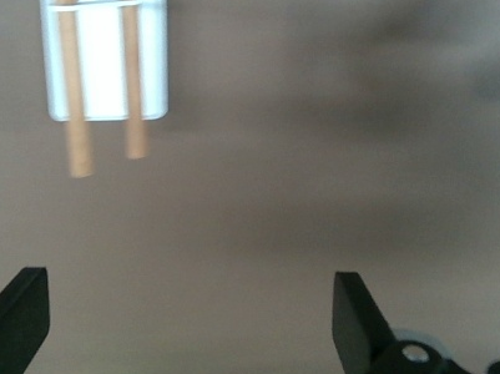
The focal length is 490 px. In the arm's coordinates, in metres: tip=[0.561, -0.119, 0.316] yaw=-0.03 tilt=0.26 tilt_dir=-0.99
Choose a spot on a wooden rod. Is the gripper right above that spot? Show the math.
Wooden rod: pixel (75, 92)
Spot straight below the gripper: (160, 86)
Error right in the image ~ -0.059 m
Error up in the image ~ 0.028 m
Image right, in the arm's axes = (cos(yaw), sin(yaw)) = (cos(-0.03), sin(-0.03)) = (1.000, -0.030)
Image up, in the arm's axes = (-sin(yaw), cos(yaw)) = (0.030, 1.000)
Move = error right * image right + error up * image up = -0.059 * (1.000, -0.030) + 0.028 * (0.030, 1.000) = (-0.058, 0.030) m
Goal = tip + move = (0.561, -0.119) + (-0.058, 0.030) = (0.503, -0.089) m
Length of the move = sqrt((-0.058)**2 + 0.030**2) = 0.065 m
Lined up (within 0.02 m)? 0.065 >= 0.02, so no
